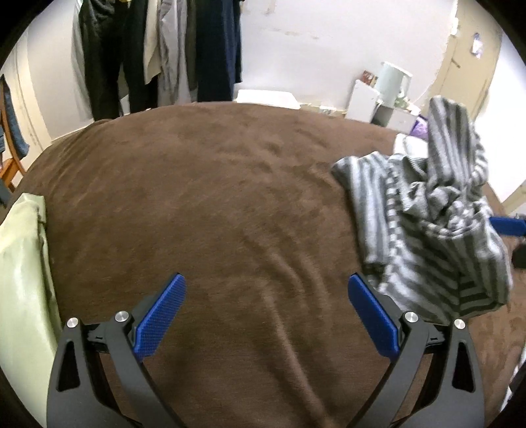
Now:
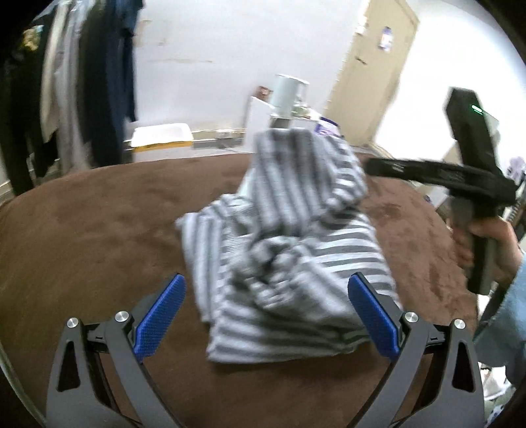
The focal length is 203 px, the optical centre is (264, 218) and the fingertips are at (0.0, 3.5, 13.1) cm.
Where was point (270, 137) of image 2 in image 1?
[441, 103]
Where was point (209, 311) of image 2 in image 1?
[378, 251]
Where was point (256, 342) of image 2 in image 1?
[414, 290]
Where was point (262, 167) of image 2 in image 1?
[438, 125]
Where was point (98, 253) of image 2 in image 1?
[241, 174]
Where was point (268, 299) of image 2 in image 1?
[447, 237]
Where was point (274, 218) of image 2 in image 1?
[448, 171]
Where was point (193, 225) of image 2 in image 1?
[358, 167]
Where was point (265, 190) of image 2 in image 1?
[441, 145]
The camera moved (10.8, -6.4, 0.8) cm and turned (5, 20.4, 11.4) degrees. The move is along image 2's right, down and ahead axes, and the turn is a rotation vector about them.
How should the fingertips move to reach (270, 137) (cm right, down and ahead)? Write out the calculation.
Match in image 1: (441, 103)
Lens distortion: too large to triangulate
Depth ≈ 20.5 cm
Right of the camera ≈ 0.7 cm
Down from the camera ≈ -8.6 cm
From the fingertips = (right, down, depth) - fingertips = (0.7, -8.6, 20.5) - (0.0, 3.5, 13.1) = (0.7, -12.1, 7.4) cm
Would closing now pinch that exact spot? no
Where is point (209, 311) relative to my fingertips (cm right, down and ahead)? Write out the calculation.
Match in image 1: (378, 251)
Lens distortion: too large to triangulate
Depth ≈ 20.1 cm
Right of the camera ≈ -6.0 cm
Down from the camera ≈ 10.3 cm
From the fingertips = (right, down, depth) - fingertips = (-6.0, 10.3, 20.1) - (0.0, 3.5, 13.1) = (-6.0, 6.8, 7.0) cm
Would closing now pinch that exact spot? no
